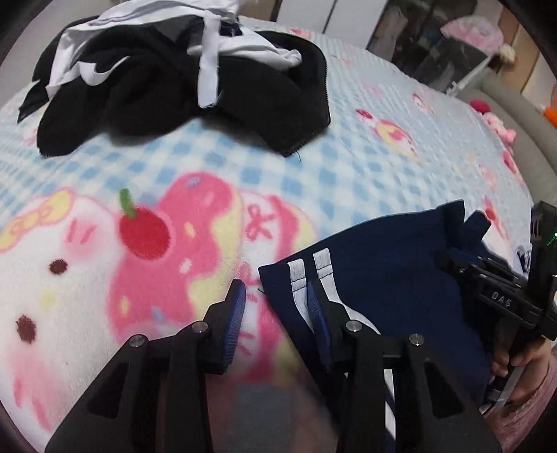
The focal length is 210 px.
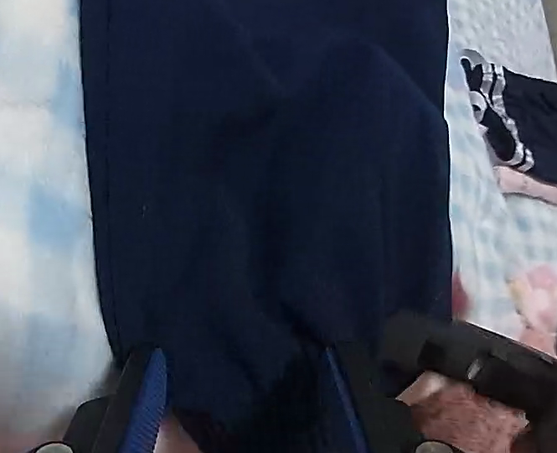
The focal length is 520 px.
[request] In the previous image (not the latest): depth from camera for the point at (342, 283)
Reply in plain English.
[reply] Depth: 11.9 cm.
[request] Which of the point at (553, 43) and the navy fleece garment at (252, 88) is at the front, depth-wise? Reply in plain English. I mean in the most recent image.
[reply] It looks like the navy fleece garment at (252, 88) is nearer.
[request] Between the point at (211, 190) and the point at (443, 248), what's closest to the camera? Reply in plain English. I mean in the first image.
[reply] The point at (211, 190) is closer.
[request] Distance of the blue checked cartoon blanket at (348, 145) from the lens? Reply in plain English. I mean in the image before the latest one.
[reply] That's 20.1 cm.
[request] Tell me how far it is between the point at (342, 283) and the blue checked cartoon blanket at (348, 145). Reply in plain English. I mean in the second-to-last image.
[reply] 14.9 cm or so.
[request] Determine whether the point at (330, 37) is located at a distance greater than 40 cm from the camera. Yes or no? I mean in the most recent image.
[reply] no
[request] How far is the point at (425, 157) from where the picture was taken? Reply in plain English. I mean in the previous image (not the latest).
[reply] The depth is 26.7 cm.
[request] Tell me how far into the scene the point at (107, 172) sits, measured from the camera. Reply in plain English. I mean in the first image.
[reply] The point at (107, 172) sits about 11.8 cm away.
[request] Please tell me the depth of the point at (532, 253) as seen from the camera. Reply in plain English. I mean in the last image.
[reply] I'd say 47.7 cm.
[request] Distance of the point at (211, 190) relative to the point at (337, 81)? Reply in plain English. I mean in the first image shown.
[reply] I get 40.7 cm.
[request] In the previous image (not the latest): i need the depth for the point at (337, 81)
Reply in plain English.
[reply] About 35.7 cm from the camera.
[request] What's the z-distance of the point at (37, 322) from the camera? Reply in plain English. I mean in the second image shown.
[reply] Depth: 9.6 cm.
